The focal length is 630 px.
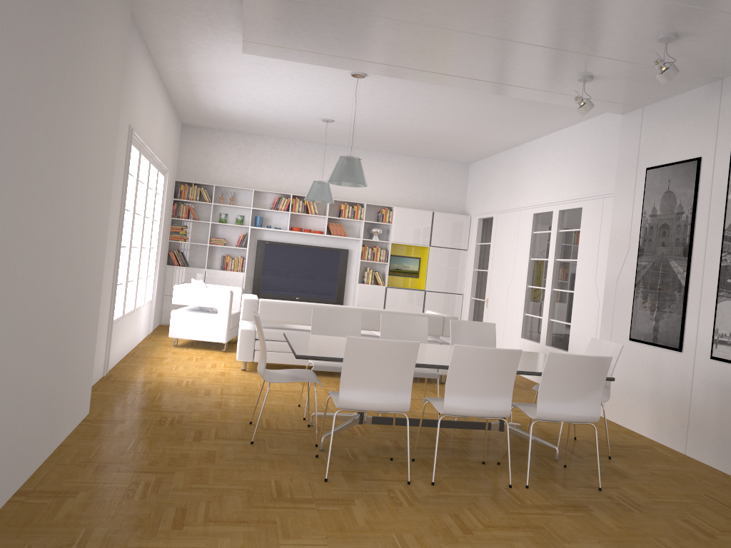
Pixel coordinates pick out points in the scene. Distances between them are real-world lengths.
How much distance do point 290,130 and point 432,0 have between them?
6.42 metres

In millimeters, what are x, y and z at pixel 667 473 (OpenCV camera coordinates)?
(2344, 1654, 4920)

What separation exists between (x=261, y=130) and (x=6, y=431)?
27.8ft

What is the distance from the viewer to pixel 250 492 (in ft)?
12.0

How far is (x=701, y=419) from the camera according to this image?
213 inches

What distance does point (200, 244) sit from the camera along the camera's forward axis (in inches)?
428

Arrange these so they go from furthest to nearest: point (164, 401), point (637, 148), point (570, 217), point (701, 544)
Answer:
point (570, 217), point (637, 148), point (164, 401), point (701, 544)

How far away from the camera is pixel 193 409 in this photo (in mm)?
5373

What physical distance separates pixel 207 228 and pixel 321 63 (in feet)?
18.3

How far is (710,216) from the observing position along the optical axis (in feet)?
18.2

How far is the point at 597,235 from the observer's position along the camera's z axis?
7588 millimetres

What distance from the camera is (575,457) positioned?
512cm

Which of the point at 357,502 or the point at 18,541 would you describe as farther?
the point at 357,502

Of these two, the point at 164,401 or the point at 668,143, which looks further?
the point at 668,143

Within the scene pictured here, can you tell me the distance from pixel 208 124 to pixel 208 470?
26.4ft

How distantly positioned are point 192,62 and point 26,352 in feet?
16.2

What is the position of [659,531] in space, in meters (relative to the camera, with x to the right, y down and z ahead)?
(1.72, 1.58, 3.69)

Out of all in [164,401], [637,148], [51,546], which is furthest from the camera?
[637,148]

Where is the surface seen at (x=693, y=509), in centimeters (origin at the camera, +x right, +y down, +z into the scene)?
(214, 163, 414)

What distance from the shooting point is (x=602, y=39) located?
195 inches

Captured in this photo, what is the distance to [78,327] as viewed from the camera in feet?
14.2

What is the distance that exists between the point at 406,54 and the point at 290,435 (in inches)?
137

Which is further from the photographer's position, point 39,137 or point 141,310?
point 141,310
